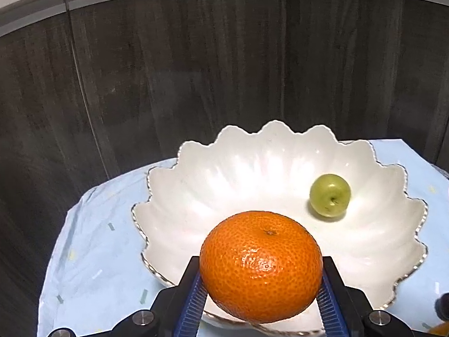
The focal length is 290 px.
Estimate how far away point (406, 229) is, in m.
0.254
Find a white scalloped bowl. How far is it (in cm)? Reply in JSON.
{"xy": [268, 169], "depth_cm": 37.8}
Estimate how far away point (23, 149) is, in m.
0.314
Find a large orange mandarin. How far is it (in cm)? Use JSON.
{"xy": [260, 261], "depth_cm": 9.1}
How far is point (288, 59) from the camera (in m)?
0.615
